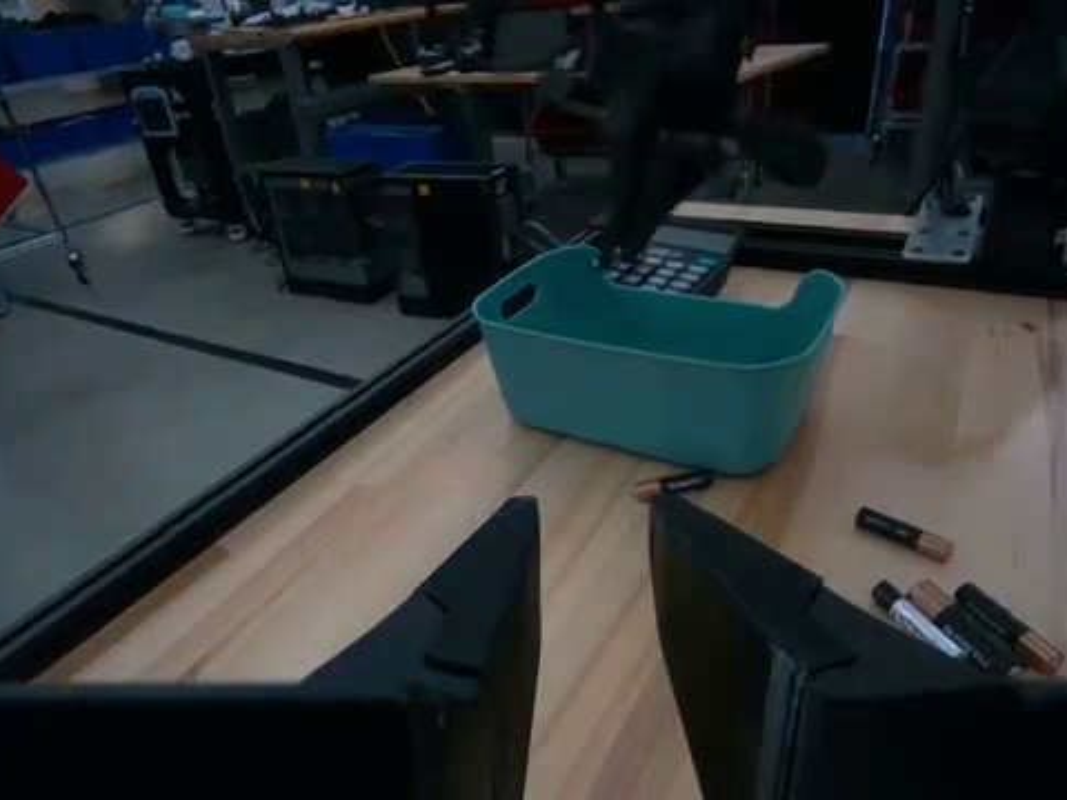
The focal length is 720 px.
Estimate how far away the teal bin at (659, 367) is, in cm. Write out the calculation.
Actual size ≈ 18.5 cm
Opposite edges: (486, 341), (815, 377)
Size in pixels = √((815 - 486)² + (377 - 341)²) = 331 px
Depth = focal length · actual size / size in pixels = 720 · 18.5 / 331 = 40.2 cm
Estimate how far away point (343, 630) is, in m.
0.336
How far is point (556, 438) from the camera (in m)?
0.456
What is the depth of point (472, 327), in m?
0.581
